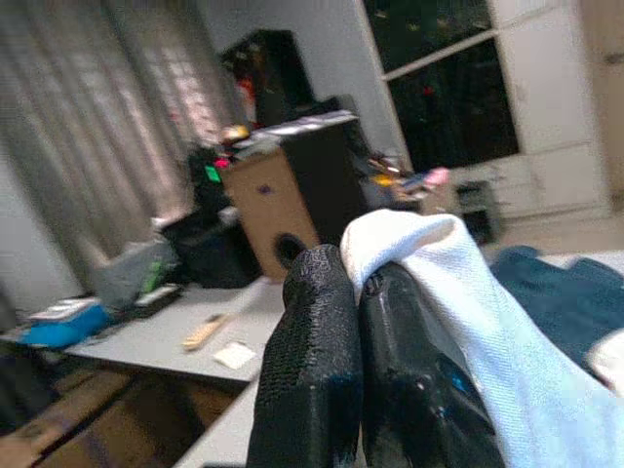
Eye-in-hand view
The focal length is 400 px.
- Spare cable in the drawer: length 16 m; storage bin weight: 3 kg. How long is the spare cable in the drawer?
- 16 m
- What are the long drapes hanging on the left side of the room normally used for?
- They are normally used to cover a window and block out light or give privacy.
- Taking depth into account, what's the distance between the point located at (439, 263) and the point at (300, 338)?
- about 4.1 cm
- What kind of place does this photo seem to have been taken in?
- It looks like an indoor room in a home or a similar lived-in space.
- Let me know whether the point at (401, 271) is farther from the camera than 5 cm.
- yes
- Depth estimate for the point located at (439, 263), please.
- about 8.8 cm
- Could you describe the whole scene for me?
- A dark gripper in the foreground holds a piece of white cloth, with dark blue fabric lying off to the right. Behind it, a pale tabletop holds a large box-shaped object with a tan front and dark side, along with assorted clutter. Grey curtains hang on the left, and a white cabinet with dark panels stands at the back right.
